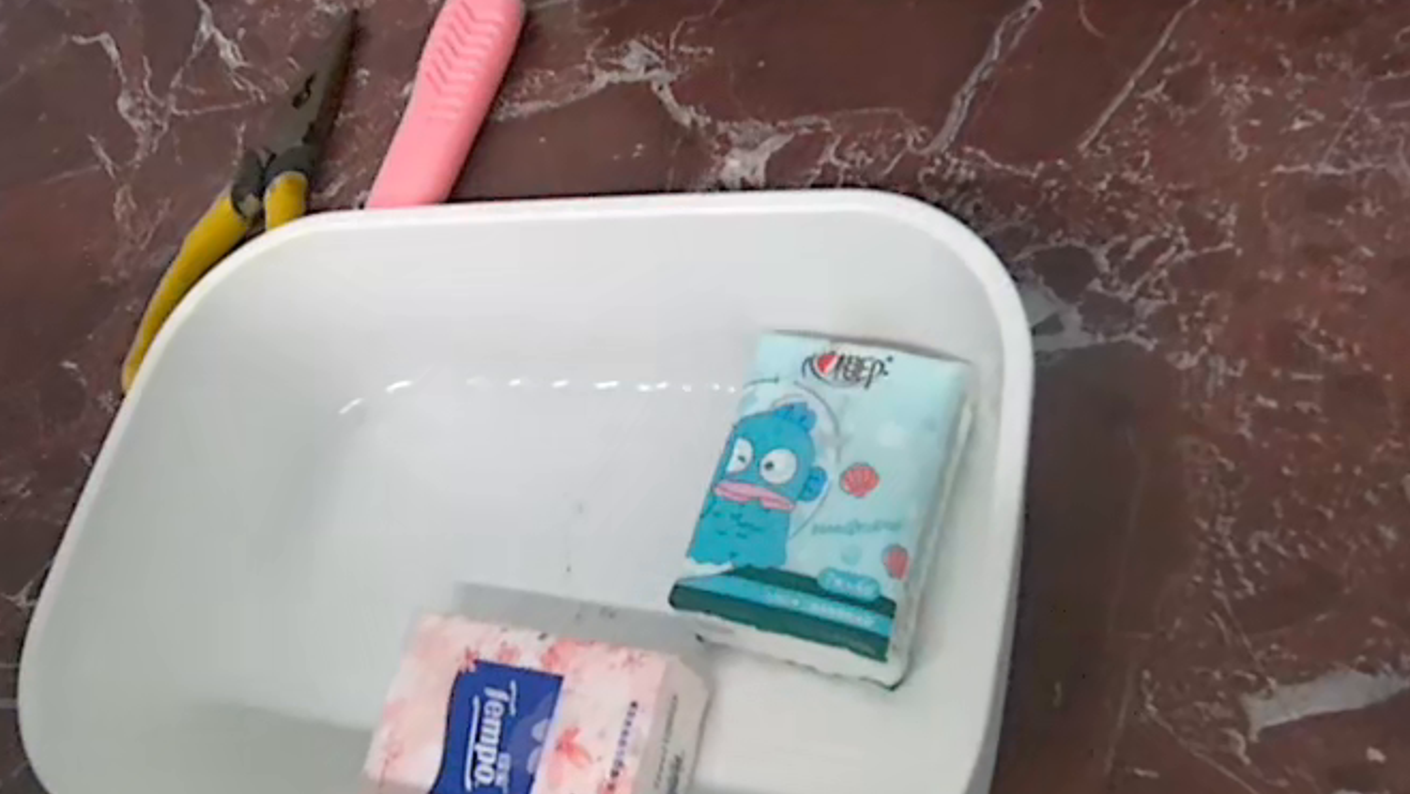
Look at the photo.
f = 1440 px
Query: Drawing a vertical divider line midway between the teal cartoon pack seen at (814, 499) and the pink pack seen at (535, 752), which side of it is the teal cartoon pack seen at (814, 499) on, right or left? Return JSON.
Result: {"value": "right"}
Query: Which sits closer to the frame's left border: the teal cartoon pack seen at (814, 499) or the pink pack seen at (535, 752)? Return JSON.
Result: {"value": "the pink pack"}
